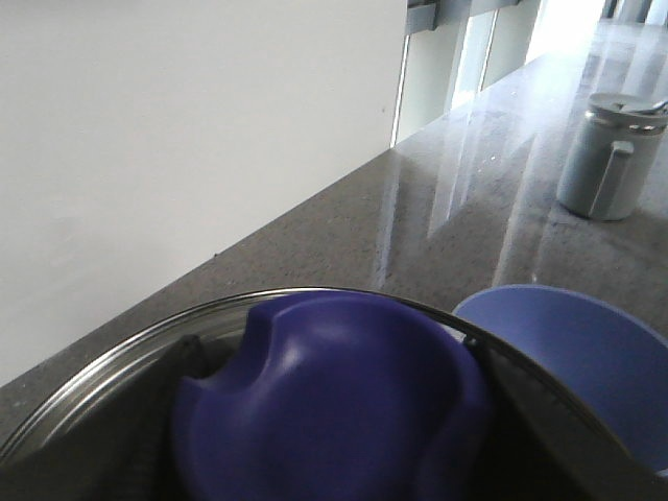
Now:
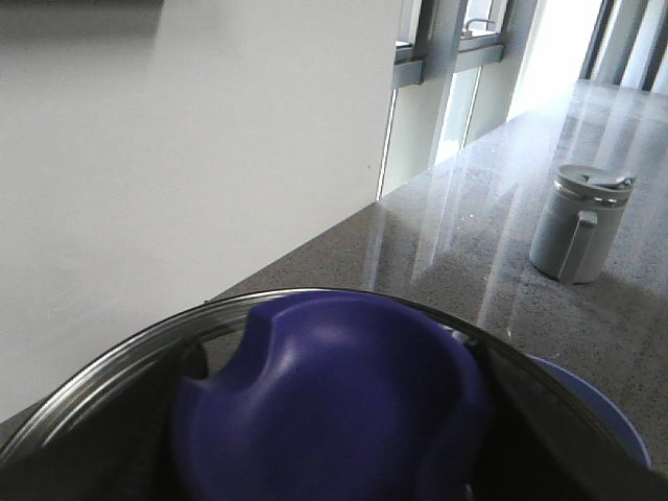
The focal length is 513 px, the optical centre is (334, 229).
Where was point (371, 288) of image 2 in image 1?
[389, 234]
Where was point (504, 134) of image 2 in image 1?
[524, 75]
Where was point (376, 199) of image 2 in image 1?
[391, 146]
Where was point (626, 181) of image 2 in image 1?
[664, 106]
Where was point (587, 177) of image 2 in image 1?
[620, 106]
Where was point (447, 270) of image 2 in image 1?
[469, 214]
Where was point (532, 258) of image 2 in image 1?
[560, 196]
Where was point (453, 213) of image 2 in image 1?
[473, 156]
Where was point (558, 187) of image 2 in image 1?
[590, 117]
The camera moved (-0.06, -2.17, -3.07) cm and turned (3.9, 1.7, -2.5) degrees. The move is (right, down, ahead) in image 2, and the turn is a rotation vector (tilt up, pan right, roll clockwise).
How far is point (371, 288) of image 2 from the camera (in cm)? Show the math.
Same point in image 1: (389, 234)
Lens distortion: small
Corrected for the turn = (389, 234) rotated by (-3.9, -1.7, 2.5) degrees = (373, 271)
Disparity in y = 271 - 288 = -17 px
Pixels from centre = 271 - 229 = 42 px
Depth = (focal length * move down - pixels from centre * move ahead) / disparity = (513 * (-2.17) - 42 * (-3.07)) / (-17) = (-1113.21 - (-128.94)) / (-17) = -984.27 / (-17) = 57.9 cm
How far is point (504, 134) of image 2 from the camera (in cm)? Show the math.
Same point in image 1: (524, 75)
Lens distortion: small
Corrected for the turn = (524, 75) rotated by (-3.9, -1.7, 2.5) degrees = (509, 122)
Disparity in y = 122 - 134 = -12 px
Pixels from centre = 122 - 229 = -107 px
Depth = (focal length * move down - pixels from centre * move ahead) / disparity = (513 * (-2.17) - (-107) * (-3.07)) / (-12) = (-1113.21 - 328.49) / (-12) = -1441.7 / (-12) = 120.1 cm
